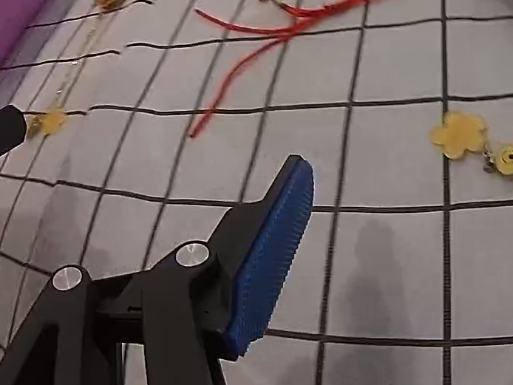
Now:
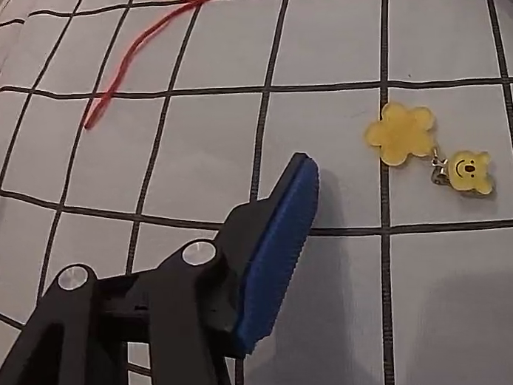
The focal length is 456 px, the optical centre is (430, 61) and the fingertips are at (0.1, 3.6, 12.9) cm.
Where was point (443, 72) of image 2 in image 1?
[492, 88]
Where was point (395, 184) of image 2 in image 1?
[455, 172]
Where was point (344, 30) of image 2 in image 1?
[412, 58]
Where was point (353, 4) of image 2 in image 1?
[418, 37]
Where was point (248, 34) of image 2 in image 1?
[332, 62]
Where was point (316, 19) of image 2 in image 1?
[387, 50]
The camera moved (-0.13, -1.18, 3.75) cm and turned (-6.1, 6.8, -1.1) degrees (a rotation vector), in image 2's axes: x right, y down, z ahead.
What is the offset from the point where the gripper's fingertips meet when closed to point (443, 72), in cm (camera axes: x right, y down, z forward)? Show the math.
Match in image 1: (492, 88)
Lens distortion: small
Without the rotation = (492, 88) rotated by (6.1, -6.8, 1.1) degrees = (437, 40)
Parallax in y = 40 − 72 = -32 px
Pixels from centre = 40 − 61 = -21 px
Depth = (focal length × move down − pixels from centre × move ahead) ÷ parallax = (456 × (-1.18) − (-21) × 3.75) ÷ (-32) = (-538.08 − (-78.75)) ÷ (-32) = -459.33 ÷ (-32) = 14.4 cm
Right of the camera = (x − centre x) × depth ÷ focal length = (443 − 430) × 14.4 ÷ 456 = 0.4 cm
Down from the camera = (y − centre y) × depth ÷ focal length = (72 − 61) × 14.4 ÷ 456 = 0.3 cm
Offset = (right, down, depth) − fingertips = (0.4, 0.3, 14.4) − (0.1, 3.6, 12.9) = (0.3, -3.3, 1.5) cm
Would the fingertips close on that exact spot? no
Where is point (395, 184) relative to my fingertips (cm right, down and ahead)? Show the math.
Match in image 1: (455, 172)
Lens distortion: small
Without the rotation = (455, 172) rotated by (6.1, -6.8, 1.1) degrees = (399, 122)
Parallax in y = 122 − 184 = -62 px
Pixels from centre = 122 − 61 = 61 px
Depth = (focal length × move down − pixels from centre × move ahead) ÷ parallax = (456 × (-1.18) − 61 × 3.75) ÷ (-62) = (-538.08 − 228.75) ÷ (-62) = -766.83 ÷ (-62) = 12.4 cm
Right of the camera = (x − centre x) × depth ÷ focal length = (395 − 430) × 12.4 ÷ 456 = -1.0 cm
Down from the camera = (y − centre y) × depth ÷ focal length = (184 − 61) × 12.4 ÷ 456 = 3.3 cm
Offset = (right, down, depth) − fingertips = (-1.0, 3.3, 12.4) − (0.1, 3.6, 12.9) = (-1.1, -0.3, -0.5) cm
Would the fingertips close on that exact spot? yes
